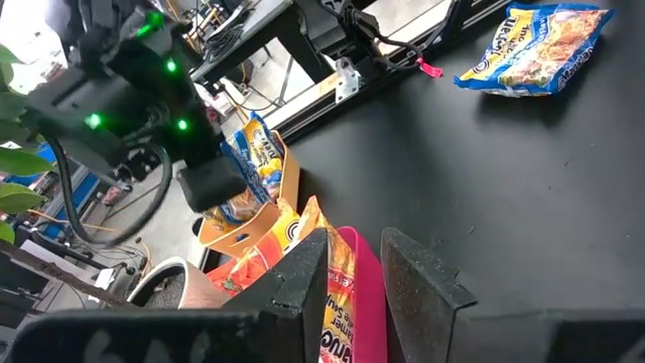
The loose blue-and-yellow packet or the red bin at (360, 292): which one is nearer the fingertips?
the red bin

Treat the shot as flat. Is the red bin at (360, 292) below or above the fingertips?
below

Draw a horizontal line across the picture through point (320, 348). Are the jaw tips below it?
no

